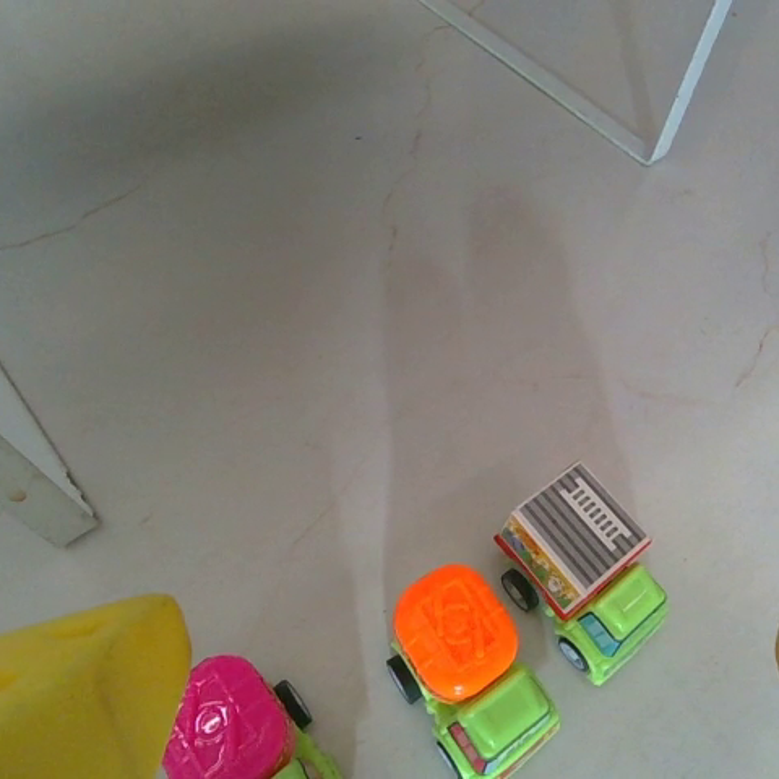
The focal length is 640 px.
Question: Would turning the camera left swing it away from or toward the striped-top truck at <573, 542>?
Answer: away from

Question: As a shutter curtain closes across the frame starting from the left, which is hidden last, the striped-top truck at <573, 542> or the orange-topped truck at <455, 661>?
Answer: the striped-top truck

